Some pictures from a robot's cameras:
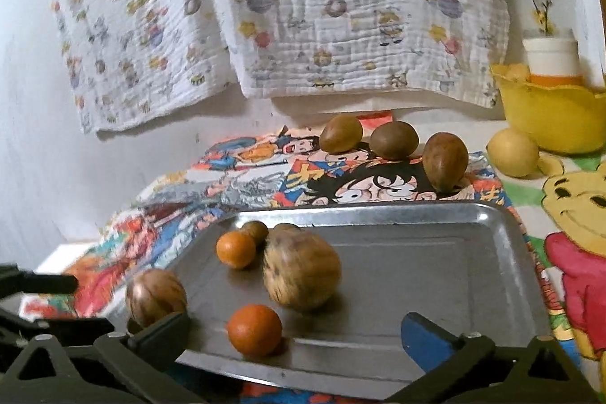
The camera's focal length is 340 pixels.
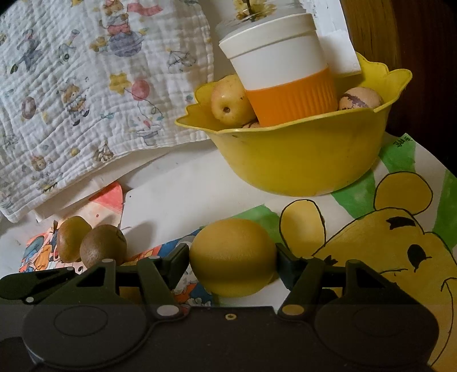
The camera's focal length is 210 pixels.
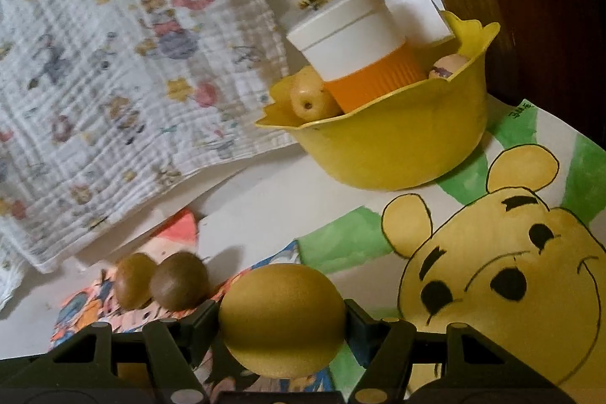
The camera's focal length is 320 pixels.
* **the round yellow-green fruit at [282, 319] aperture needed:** 50 millimetres
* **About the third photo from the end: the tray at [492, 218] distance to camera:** 248 millimetres
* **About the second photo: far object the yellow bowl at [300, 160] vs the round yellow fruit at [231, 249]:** the yellow bowl
